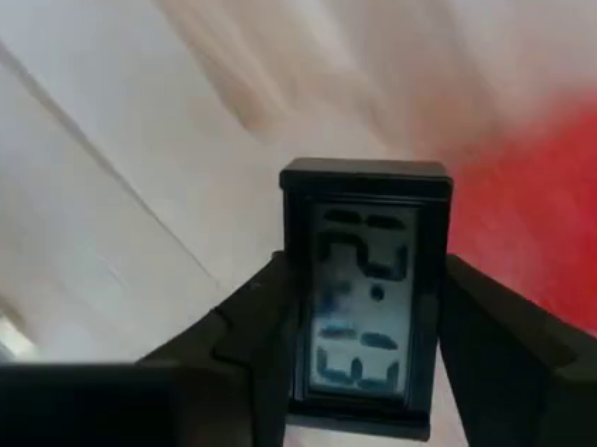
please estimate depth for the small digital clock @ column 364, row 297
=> 3.9 in
